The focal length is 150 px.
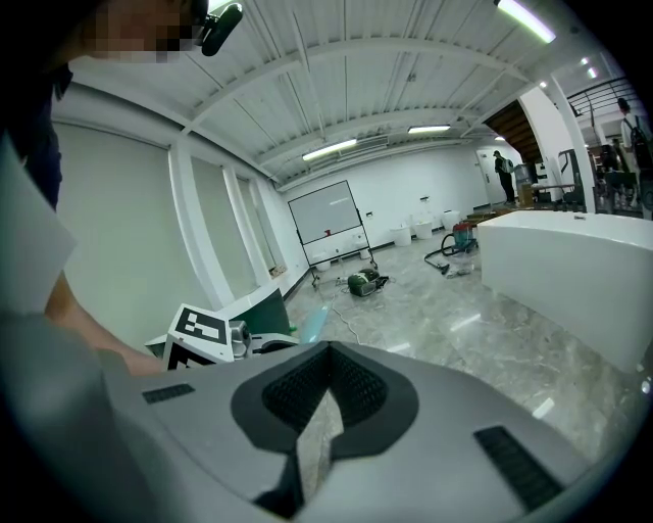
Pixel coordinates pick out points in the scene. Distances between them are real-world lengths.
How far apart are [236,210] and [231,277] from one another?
3.664ft

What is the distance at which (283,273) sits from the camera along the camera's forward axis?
121.59 inches

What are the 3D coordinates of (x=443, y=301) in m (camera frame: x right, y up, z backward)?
(1.053, -0.353, -1.214)

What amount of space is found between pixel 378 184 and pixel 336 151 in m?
1.497

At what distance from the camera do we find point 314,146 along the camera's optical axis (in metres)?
2.971

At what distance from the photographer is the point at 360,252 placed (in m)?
3.949

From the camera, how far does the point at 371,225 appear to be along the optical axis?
4348mm

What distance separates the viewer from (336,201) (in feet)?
9.251

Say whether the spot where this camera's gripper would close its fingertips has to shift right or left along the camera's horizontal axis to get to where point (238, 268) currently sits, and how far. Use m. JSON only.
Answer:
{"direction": "left", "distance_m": 1.313}

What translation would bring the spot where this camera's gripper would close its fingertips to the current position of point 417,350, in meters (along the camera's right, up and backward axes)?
(0.596, -0.527, -0.758)

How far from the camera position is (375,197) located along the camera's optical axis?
4157 millimetres

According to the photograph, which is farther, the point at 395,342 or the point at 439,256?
the point at 439,256

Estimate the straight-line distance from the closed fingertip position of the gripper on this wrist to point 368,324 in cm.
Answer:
140.6

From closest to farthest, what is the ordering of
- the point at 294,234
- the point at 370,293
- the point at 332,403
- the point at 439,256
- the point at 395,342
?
the point at 332,403 < the point at 395,342 < the point at 370,293 < the point at 439,256 < the point at 294,234

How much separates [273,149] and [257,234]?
178.7cm

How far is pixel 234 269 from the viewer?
77.32 inches

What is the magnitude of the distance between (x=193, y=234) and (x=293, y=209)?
1935 mm

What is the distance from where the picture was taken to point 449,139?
3.193 meters

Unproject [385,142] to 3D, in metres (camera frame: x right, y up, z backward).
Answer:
(1.422, 3.080, -3.206)

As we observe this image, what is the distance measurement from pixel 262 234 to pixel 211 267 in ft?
5.686

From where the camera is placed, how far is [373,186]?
160.89 inches

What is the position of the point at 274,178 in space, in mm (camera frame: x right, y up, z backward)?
(-1399, 2203, -3566)

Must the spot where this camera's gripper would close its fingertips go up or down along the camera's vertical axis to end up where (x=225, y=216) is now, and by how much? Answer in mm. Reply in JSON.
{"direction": "up", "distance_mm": 772}

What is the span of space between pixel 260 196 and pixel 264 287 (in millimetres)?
1946

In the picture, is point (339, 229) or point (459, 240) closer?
point (459, 240)

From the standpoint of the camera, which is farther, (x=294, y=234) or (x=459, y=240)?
(x=294, y=234)

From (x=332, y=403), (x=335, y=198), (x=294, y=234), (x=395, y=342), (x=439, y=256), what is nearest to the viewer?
(x=332, y=403)
